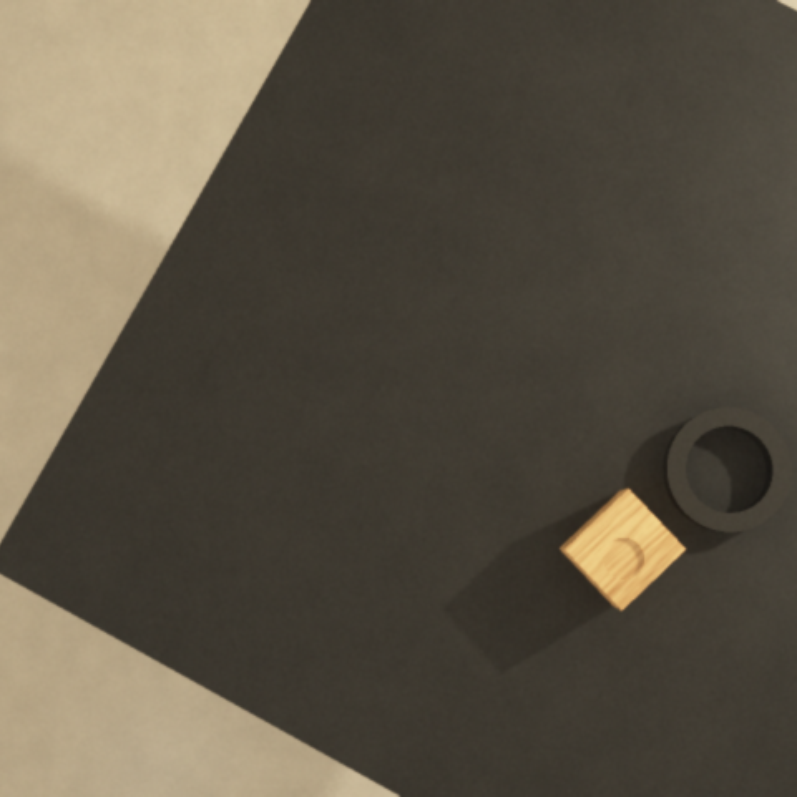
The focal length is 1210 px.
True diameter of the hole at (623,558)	3cm
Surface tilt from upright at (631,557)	89 deg
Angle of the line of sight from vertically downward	7 deg
